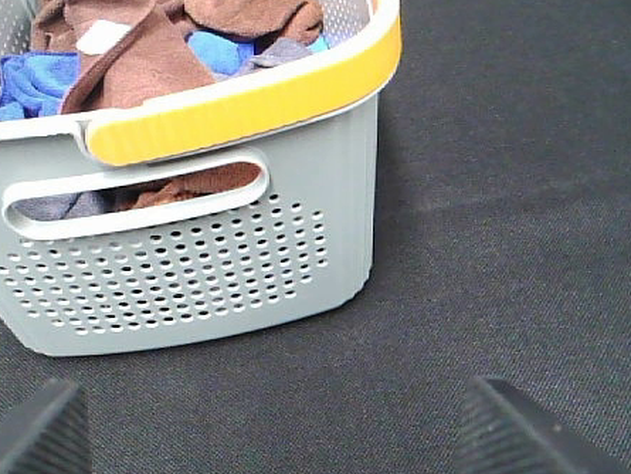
Operator: How far is the blue cloth @ (31, 80) from me, looking through this camera?
Robot: approx. 48.2 centimeters
Operator: Give me the range from the camera to the small white tag @ (99, 36).
Robot: approx. 45.9 centimeters
Operator: If I'm looking through this camera, how far away is the towel @ (153, 64)?
Robot: approx. 44.3 centimeters
Operator: Camera-to-grey perforated basket @ (189, 270) range?
Robot: approx. 35.4 centimeters
Operator: How far is the spot at pixel (206, 331) from me, looking through this camera?
Robot: approx. 40.4 centimeters
